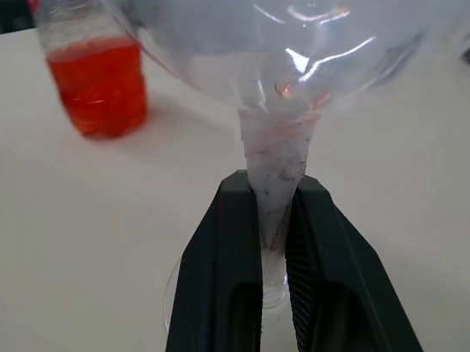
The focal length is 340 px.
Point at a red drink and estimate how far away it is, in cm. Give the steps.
Position in the image: (96, 72)
Endpoints: (89, 41), (120, 135)
Span in pixels = √((120 − 89)² + (135 − 41)²) = 99 px
True span ≈ 7.6 cm
Depth = focal length × true span ÷ span in pixels = 340 × 7.6 ÷ 99 = 26.1 cm
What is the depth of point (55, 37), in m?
0.23
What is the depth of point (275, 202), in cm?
7.6
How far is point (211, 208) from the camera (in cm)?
7.5
